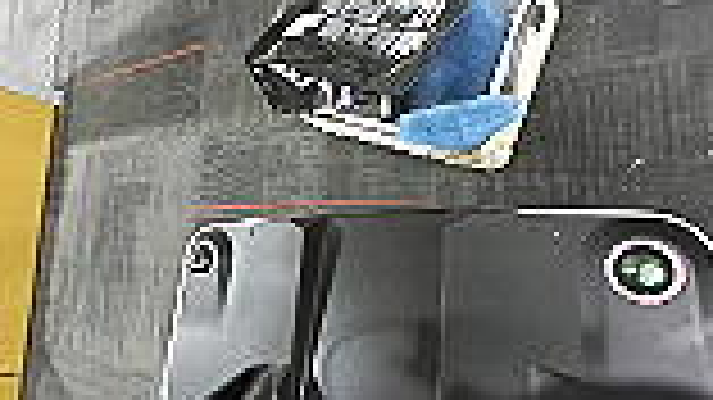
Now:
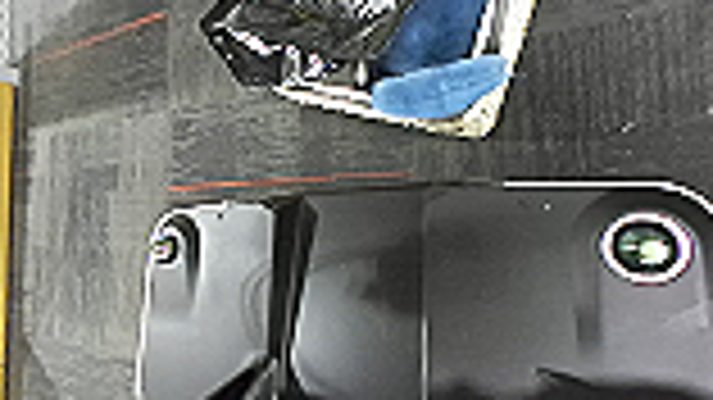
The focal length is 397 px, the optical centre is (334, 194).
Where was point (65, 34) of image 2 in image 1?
[107, 61]
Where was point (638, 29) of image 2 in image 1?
[644, 76]
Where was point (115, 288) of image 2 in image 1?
[138, 301]
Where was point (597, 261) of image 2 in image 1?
[601, 283]
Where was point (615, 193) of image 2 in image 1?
[620, 223]
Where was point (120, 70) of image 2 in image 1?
[157, 95]
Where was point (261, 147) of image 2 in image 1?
[287, 172]
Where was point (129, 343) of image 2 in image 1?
[147, 356]
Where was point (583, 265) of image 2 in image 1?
[588, 286]
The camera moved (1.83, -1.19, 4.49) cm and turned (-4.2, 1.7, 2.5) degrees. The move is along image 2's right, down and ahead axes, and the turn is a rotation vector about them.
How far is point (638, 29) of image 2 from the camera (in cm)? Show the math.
Match in image 1: (644, 76)
Lens distortion: small
Corrected for the turn = (644, 76) rotated by (4.2, -1.7, -2.5) degrees = (627, 33)
Disparity in x = 627 - 638 = -11 px
Pixels from centre = 627 - 334 = 293 px
Depth = (focal length · move right - pixels from centre · move ahead) / disparity = (397 · 1.83 - 293 · 4.49) / (-11) = (726.51 - 1315.57) / (-11) = -589.06 / (-11) = 53.6 cm
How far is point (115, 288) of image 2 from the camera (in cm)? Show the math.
Match in image 1: (138, 301)
Lens distortion: small
Corrected for the turn = (138, 301) rotated by (4.2, -1.7, -2.5) degrees = (131, 280)
Disparity in x = 131 - 115 = 16 px
Pixels from centre = 131 - 334 = -203 px
Depth = (focal length · move right - pixels from centre · move ahead) / disparity = (397 · 1.83 - (-203) · 4.49) / 16 = (726.51 - (-911.47)) / 16 = 1637.98 / 16 = 102.4 cm
